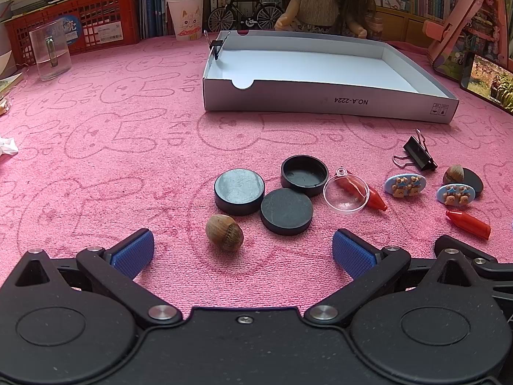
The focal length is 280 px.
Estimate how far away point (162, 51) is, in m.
0.458
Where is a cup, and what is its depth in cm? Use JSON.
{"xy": [186, 18], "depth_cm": 47.9}
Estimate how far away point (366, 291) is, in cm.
6.7
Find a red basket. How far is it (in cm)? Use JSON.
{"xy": [70, 20], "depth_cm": 47.8}
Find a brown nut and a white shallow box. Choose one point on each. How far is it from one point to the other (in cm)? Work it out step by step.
Brown nut: pixel (224, 231), depth ≈ 14.7 cm
White shallow box: pixel (327, 106), depth ≈ 26.6 cm
Difference across the image ≈ 13.5 cm
Depth difference = 26.6 - 14.7 = 11.9 cm
Straight-line distance = √(difference across the image² + depth difference²) = √(13.5² + 11.9²) = 18.0 cm
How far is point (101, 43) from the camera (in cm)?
52.5
